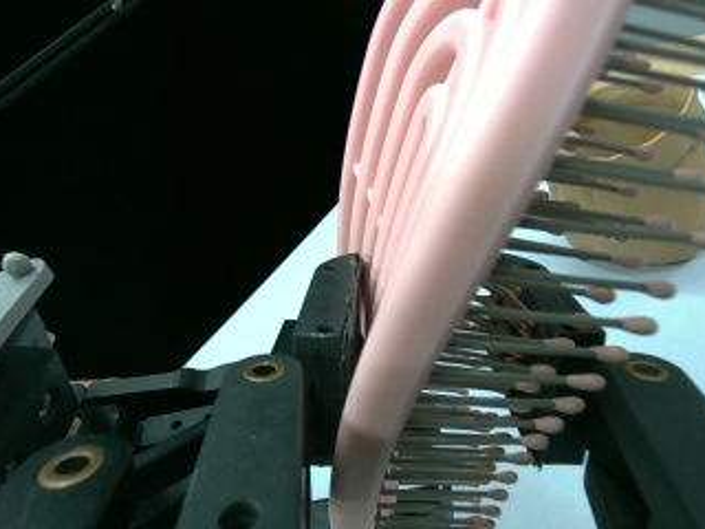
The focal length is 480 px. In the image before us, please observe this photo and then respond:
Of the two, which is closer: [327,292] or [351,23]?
[327,292]

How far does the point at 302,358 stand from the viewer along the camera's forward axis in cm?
7.5

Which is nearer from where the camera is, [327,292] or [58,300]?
[327,292]

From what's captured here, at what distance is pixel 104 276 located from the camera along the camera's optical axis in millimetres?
1101

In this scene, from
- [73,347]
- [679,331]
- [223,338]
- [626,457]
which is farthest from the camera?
[73,347]

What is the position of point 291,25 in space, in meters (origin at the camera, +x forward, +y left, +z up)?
(1.312, 0.162, 0.650)

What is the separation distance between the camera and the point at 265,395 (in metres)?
0.065

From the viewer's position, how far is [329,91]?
4.606 ft

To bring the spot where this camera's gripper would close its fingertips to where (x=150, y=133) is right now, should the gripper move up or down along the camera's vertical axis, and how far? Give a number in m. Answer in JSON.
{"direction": "up", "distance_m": 0.302}

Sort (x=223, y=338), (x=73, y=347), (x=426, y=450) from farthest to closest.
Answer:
(x=73, y=347) → (x=223, y=338) → (x=426, y=450)

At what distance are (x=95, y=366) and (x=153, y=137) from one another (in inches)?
21.23

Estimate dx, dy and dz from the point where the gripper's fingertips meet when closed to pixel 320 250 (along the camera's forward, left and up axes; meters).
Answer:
(0.407, 0.050, 0.022)

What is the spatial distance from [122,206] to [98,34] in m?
0.358

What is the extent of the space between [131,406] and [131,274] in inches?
41.83

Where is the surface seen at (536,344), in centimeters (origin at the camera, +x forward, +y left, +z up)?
(7.3, -2.9, -1.3)

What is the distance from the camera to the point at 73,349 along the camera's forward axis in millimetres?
1103

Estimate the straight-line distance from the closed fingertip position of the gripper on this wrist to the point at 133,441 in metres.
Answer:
0.105

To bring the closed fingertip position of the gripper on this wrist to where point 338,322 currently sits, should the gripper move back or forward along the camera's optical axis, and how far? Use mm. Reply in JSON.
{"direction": "back", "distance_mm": 33}

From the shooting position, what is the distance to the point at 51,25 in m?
0.997

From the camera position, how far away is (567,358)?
75 millimetres

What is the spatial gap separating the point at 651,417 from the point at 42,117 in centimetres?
119.5

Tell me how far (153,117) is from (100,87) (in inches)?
4.51

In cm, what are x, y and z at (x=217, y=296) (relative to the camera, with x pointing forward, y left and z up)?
(126.9, 34.8, -8.3)

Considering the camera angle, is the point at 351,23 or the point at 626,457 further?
the point at 351,23

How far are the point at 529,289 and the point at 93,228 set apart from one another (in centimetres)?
115.8

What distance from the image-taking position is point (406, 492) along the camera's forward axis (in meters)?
0.089

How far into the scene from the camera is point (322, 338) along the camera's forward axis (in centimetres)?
7.4
